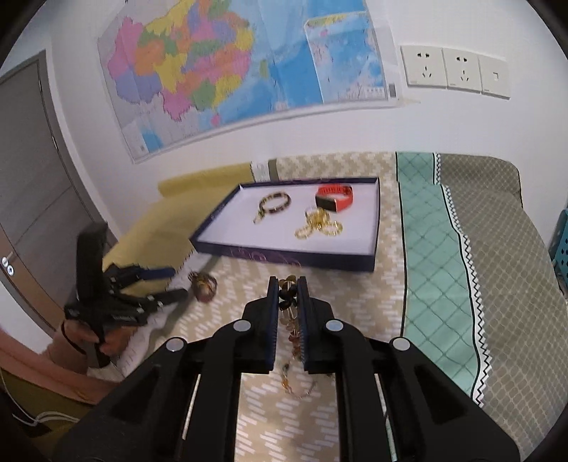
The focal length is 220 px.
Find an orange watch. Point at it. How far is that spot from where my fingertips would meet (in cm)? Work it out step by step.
Where the fingertips would meet: at (288, 288), depth ≈ 12.9 cm
Orange watch: at (326, 203), depth ≈ 35.3 cm
Forward = object depth - fingertip depth = 35.3 - 12.9 = 22.4 cm
Right of the fingertips ≈ 6.5 cm
Down from the fingertips ≈ -7.9 cm
Distance = √(forward² + right² + down²) = √(22.4² + 6.5² + (-7.9)²) = 24.6 cm
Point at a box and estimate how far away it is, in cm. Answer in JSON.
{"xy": [229, 233], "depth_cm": 38.7}
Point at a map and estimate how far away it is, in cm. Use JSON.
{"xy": [188, 69], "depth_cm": 41.0}
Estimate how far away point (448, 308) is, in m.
0.17
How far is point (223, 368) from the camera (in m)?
0.06
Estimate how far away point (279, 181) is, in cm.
43.7
